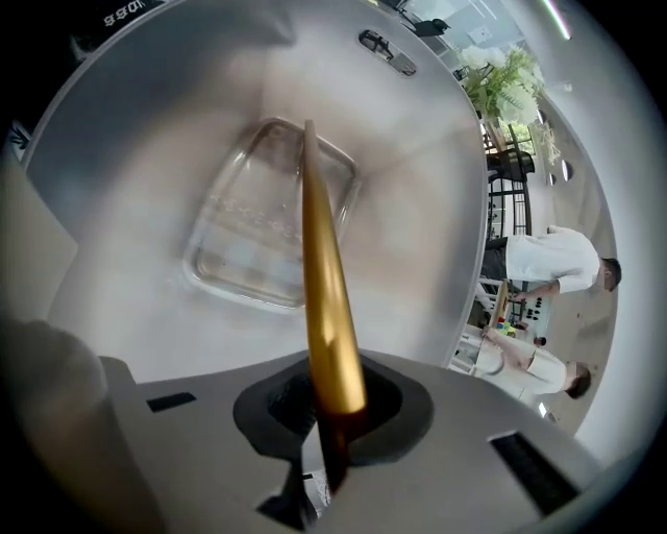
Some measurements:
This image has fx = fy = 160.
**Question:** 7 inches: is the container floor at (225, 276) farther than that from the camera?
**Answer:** yes

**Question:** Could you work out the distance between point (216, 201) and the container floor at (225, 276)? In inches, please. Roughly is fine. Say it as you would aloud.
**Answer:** five inches

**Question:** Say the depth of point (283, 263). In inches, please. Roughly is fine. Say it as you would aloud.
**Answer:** ten inches

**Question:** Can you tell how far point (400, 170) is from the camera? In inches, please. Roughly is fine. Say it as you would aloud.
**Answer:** eight inches

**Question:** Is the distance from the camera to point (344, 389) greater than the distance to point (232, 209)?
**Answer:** no

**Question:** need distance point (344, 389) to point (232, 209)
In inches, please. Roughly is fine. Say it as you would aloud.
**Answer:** ten inches

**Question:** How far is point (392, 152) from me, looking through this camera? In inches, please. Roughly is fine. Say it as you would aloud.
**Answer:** nine inches

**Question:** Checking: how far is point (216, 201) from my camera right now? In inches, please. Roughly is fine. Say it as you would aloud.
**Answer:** eight inches

